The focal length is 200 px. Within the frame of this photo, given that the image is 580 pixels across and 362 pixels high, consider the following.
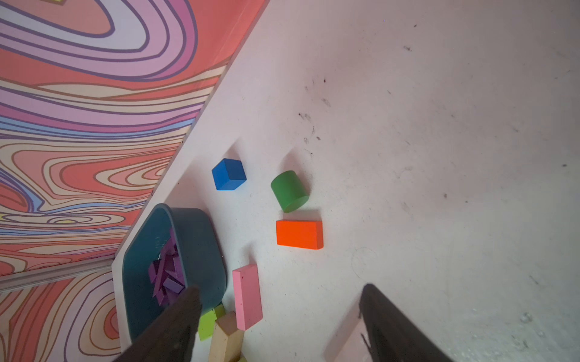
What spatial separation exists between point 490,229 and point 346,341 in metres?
0.13

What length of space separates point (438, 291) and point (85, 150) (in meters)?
0.53

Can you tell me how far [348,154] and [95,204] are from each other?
0.59m

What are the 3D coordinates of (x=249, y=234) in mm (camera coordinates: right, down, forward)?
(-42, 67, 273)

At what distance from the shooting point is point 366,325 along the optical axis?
0.301ft

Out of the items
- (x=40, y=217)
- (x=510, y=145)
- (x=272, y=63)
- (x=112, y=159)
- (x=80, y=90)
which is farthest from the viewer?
(x=40, y=217)

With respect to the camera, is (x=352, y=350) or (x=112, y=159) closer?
(x=352, y=350)

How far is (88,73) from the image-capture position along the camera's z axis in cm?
28.0

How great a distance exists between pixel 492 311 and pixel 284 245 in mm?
161

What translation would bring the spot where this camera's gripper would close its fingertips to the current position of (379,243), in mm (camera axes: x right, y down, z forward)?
(85, -1, 78)

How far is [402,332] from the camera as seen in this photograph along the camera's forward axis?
0.07m

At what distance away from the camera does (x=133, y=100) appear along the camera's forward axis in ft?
1.09

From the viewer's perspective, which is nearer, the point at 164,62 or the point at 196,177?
the point at 164,62

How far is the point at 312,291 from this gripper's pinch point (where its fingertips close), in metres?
0.13

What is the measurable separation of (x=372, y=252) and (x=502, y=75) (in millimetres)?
145

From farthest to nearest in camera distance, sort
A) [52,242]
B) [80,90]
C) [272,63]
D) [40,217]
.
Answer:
1. [52,242]
2. [40,217]
3. [80,90]
4. [272,63]

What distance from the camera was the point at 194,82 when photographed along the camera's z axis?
347 mm

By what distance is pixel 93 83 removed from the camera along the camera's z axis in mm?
291

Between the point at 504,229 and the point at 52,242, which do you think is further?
the point at 52,242

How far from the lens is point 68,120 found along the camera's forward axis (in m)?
0.32

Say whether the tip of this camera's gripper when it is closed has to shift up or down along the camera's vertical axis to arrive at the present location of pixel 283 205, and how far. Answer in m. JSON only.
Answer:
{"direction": "up", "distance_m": 0.027}

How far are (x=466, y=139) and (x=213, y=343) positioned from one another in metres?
0.34

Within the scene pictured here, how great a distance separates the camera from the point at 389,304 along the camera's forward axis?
3.07 inches

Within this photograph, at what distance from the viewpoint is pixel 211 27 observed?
294 millimetres

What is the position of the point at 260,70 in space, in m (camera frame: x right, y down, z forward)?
(-0.026, -0.136, 0.269)

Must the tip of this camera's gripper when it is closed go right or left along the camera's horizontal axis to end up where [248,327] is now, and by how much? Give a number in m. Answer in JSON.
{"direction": "left", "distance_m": 0.037}

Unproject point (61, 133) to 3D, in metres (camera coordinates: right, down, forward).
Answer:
(-0.353, -0.071, 0.328)
